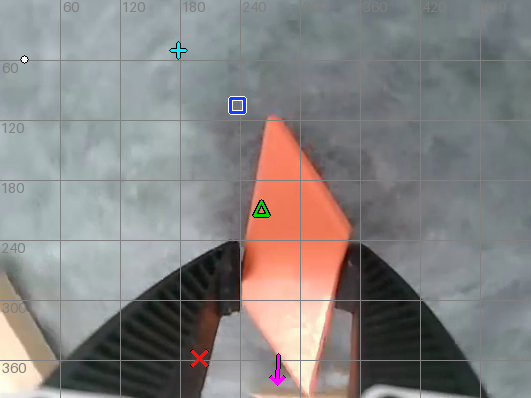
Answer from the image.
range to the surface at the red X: 0.098 m.
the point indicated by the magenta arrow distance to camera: 0.143 m.
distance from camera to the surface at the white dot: 0.124 m.
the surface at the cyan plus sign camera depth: 0.119 m.
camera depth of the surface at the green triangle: 0.117 m.
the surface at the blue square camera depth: 0.121 m.
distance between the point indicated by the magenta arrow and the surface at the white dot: 0.119 m.
